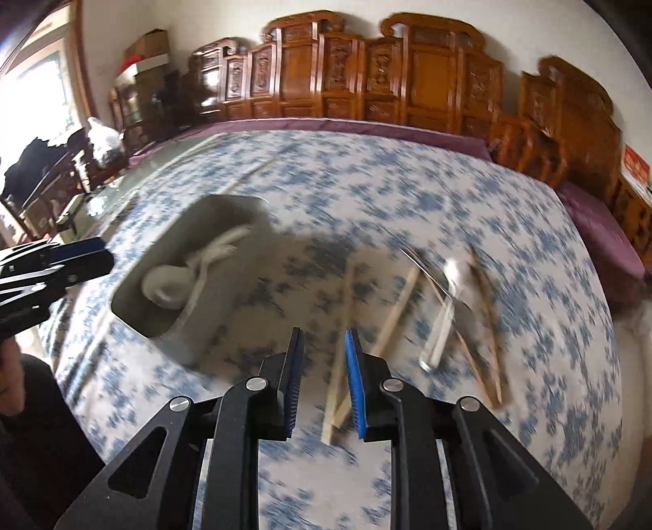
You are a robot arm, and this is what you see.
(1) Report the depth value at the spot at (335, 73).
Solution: Roughly 1034 millimetres.
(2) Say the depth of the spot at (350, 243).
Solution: It's 312 millimetres away.
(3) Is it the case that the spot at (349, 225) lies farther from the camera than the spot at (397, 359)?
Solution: yes
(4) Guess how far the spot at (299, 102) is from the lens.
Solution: Roughly 1193 millimetres.
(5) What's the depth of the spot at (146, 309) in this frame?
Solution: Around 243 millimetres.
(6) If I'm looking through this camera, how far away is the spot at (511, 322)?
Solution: Maybe 217 millimetres.
